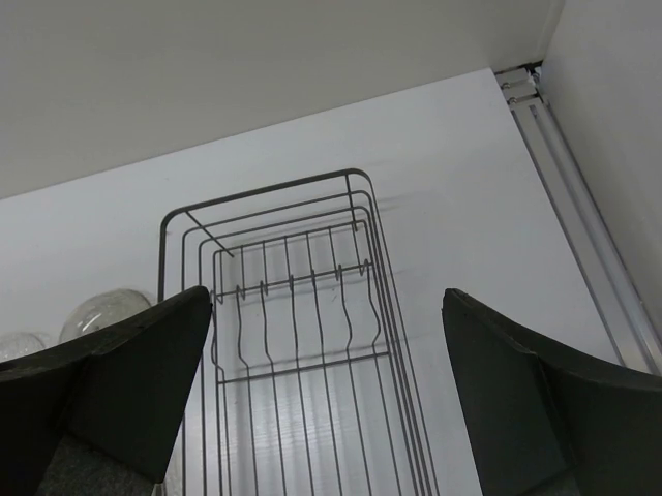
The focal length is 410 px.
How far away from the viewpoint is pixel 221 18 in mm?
457

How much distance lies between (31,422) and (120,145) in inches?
25.40

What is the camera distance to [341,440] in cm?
44.8

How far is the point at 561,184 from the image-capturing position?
52.8 cm

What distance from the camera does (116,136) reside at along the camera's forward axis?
23.58 inches

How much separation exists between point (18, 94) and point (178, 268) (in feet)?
0.95

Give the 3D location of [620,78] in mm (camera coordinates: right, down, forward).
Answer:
(311, -186, 445)

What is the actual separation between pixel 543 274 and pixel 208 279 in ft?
1.41

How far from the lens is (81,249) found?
61.3 cm

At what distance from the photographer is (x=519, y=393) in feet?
0.28

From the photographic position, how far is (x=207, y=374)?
506mm

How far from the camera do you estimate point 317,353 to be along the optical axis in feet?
1.60

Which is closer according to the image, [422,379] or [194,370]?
[194,370]

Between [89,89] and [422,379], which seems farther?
[89,89]

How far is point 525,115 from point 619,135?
0.14 metres

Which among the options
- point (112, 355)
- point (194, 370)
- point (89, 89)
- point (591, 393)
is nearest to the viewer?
point (591, 393)

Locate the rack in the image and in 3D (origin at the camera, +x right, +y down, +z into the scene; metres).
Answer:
(300, 310), at (-0.050, 0.082, 0.511)

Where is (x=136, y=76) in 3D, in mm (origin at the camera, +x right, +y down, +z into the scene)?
(-258, -213, 508)
